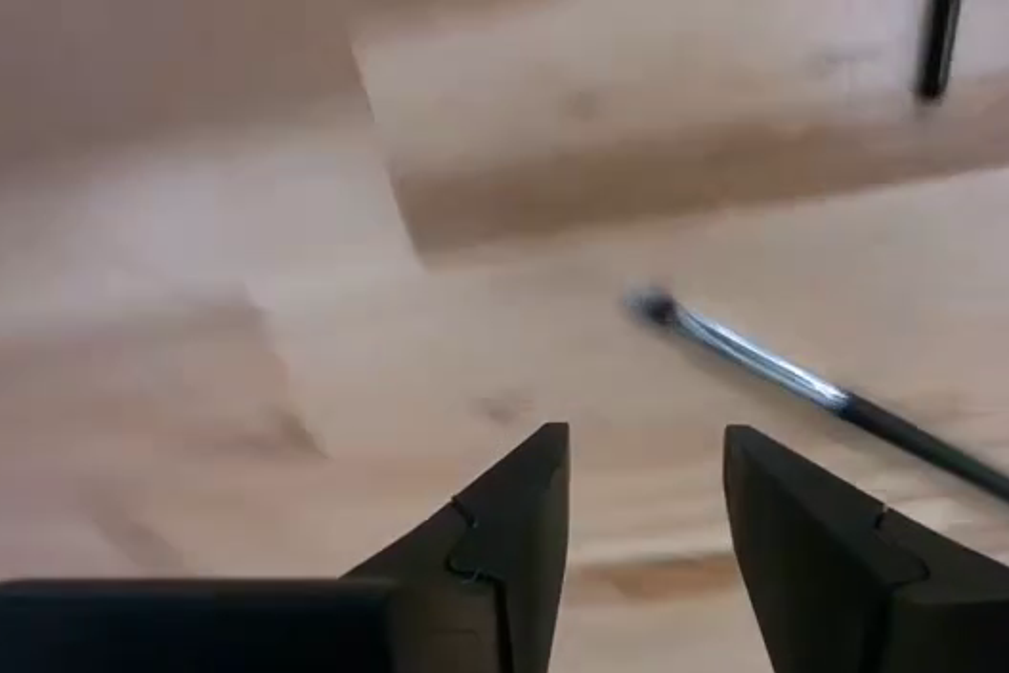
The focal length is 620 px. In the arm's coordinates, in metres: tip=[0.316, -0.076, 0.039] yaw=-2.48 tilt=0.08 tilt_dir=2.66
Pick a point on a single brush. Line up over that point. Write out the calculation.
Single brush: pixel (868, 413)
Spot straight below the gripper: (623, 368)
Error right in the picture ≈ 0.057 m
Error up in the picture ≈ -0.011 m
Picture right, in the arm's axes = (cos(yaw), sin(yaw)) = (cos(-2.48), sin(-2.48)) = (-0.789, -0.614)
Picture up, in the arm's axes = (-sin(yaw), cos(yaw)) = (0.614, -0.789)
Move = error right × picture right + error up × picture up = 0.057 × (-0.789, -0.614) + (-0.011) × (0.614, -0.789) = (-0.052, -0.026) m
Target = tip + move = (0.316, -0.076) + (-0.052, -0.026) = (0.264, -0.102) m
Length of the move = √((-0.052)² + (-0.026)²) = 0.058 m
Lined up before the move (within 0.02 m)? 0.058 ≥ 0.02, so no
